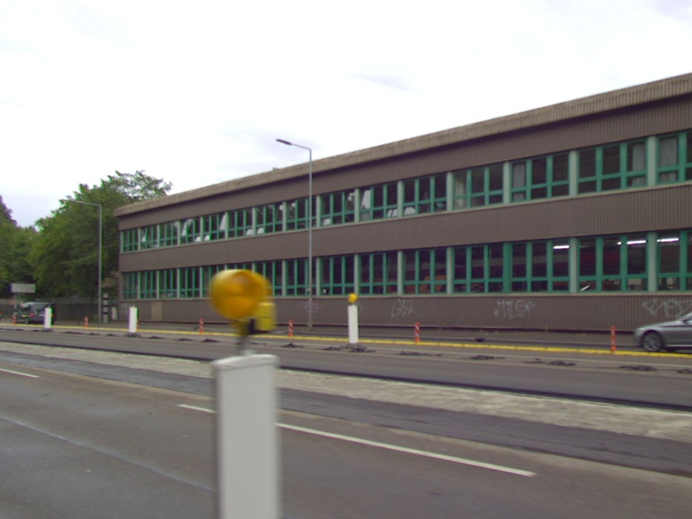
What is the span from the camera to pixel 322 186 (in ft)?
135

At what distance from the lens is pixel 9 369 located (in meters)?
17.0

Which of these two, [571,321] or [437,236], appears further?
[437,236]

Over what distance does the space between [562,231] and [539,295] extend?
3.14m

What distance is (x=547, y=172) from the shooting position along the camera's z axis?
29.2m

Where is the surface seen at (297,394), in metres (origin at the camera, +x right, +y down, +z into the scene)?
(-0.81, 2.23, 10.89)

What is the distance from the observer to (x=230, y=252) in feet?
160

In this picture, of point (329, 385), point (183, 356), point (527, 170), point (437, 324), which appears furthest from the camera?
point (437, 324)

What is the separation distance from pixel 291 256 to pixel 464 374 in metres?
31.7

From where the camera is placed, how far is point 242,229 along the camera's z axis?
157ft

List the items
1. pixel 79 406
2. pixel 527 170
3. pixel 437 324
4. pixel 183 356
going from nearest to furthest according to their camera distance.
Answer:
pixel 79 406, pixel 183 356, pixel 527 170, pixel 437 324

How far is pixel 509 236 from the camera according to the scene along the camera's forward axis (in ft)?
99.6

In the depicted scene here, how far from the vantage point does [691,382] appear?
9.55 metres

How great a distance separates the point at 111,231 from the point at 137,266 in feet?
20.5

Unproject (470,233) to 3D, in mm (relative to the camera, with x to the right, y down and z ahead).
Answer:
(6430, -1298, 32155)

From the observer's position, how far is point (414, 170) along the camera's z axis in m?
35.3

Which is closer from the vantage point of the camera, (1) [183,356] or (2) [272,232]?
(1) [183,356]

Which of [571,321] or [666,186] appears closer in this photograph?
[666,186]

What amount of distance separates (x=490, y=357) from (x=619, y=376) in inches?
212

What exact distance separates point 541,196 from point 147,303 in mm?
37125

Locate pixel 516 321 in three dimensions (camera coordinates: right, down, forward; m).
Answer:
(8.24, 2.89, 29.78)

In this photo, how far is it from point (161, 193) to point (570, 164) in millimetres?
48523

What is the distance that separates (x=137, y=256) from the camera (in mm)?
59895
